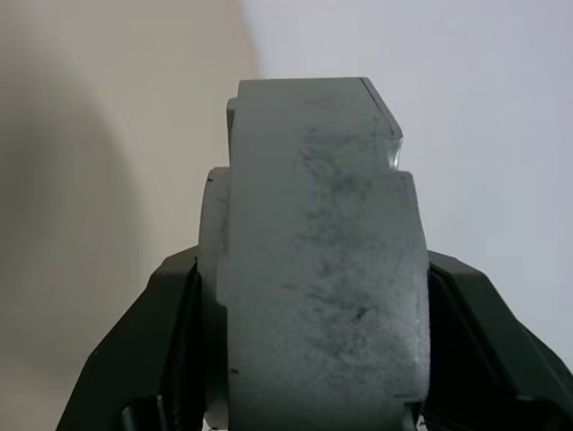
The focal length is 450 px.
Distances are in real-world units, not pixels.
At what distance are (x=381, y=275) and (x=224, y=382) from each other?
0.100 feet

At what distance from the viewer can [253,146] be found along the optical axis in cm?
7.6

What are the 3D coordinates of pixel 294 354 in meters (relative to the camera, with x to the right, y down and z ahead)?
(0.001, 0.019, 0.061)

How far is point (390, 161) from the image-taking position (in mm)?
75

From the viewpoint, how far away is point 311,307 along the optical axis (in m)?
0.063

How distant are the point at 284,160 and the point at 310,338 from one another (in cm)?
2.9

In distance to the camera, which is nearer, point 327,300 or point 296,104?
point 327,300

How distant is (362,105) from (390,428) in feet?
0.187

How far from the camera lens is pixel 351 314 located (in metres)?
0.063

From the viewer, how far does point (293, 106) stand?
0.087 m

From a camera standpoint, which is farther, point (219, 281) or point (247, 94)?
point (247, 94)

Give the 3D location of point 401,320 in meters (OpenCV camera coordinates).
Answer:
(0.016, 0.015, 0.064)

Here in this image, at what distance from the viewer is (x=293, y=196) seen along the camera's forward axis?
7.0 centimetres

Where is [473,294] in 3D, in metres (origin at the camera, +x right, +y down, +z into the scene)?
(0.029, 0.012, 0.070)

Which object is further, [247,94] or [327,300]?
[247,94]

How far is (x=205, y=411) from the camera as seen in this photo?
75 millimetres

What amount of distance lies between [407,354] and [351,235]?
0.018m

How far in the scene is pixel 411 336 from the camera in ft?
0.208

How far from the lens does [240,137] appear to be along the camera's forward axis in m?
0.078

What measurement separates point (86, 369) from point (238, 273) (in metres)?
0.025
